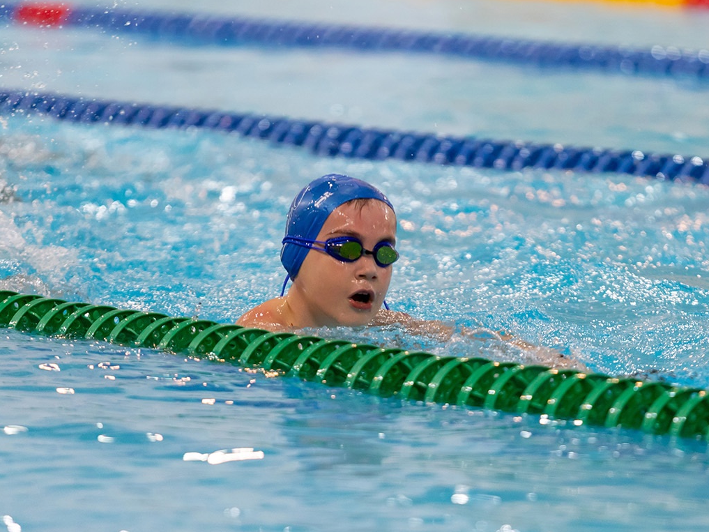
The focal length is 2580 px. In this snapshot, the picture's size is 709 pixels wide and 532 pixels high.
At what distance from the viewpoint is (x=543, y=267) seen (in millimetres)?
8238

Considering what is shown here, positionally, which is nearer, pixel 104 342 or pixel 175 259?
pixel 104 342

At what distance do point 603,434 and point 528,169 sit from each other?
19.1 feet

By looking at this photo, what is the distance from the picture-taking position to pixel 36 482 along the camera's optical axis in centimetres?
455

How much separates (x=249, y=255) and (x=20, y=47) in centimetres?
830

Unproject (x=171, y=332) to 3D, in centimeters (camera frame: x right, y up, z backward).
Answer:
(-44, -16, -619)

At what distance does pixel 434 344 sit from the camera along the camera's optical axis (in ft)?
21.2

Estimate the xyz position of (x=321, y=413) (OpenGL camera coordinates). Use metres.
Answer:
(-0.07, -0.30, -5.35)

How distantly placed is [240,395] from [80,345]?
0.77 meters

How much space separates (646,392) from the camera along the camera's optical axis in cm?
538

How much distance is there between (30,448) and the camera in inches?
190

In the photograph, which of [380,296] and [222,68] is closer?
[380,296]

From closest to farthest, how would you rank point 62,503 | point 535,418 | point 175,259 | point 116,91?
point 62,503, point 535,418, point 175,259, point 116,91

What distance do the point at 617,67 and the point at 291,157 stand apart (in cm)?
481

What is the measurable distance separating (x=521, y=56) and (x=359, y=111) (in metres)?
2.94

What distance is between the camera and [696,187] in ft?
33.9

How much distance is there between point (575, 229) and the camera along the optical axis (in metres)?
9.15

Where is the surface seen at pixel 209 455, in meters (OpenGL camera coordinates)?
(-0.27, -0.35, -4.80)

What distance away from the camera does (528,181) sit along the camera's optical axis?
34.9 feet

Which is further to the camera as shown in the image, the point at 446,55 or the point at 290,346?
the point at 446,55

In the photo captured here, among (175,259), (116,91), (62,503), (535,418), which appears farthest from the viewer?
(116,91)

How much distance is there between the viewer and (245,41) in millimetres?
17741

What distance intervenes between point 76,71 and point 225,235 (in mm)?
6485
